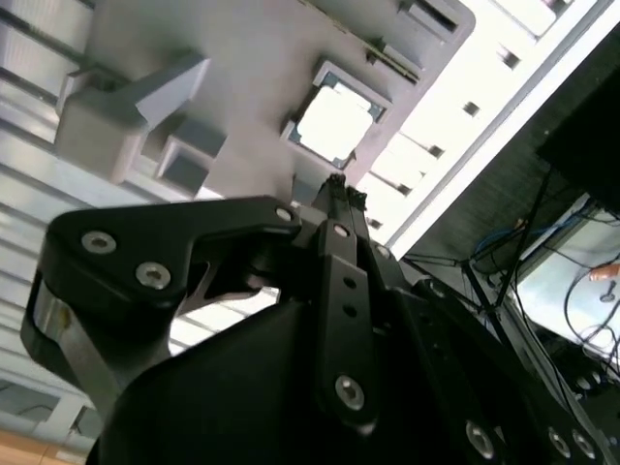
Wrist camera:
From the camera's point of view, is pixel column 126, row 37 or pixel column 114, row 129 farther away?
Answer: pixel column 126, row 37
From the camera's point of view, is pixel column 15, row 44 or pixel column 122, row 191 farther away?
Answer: pixel column 122, row 191
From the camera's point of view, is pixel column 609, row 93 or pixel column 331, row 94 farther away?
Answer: pixel column 609, row 93
